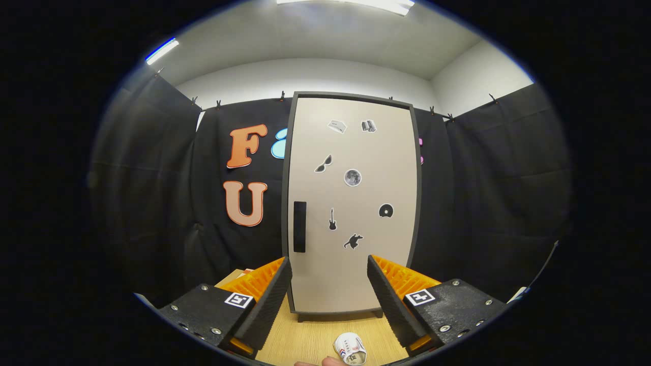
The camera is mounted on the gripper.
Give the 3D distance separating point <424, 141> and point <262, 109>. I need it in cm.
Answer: 117.9
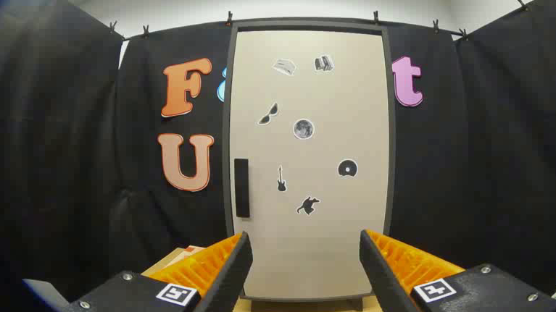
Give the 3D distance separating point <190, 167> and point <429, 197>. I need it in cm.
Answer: 116.0
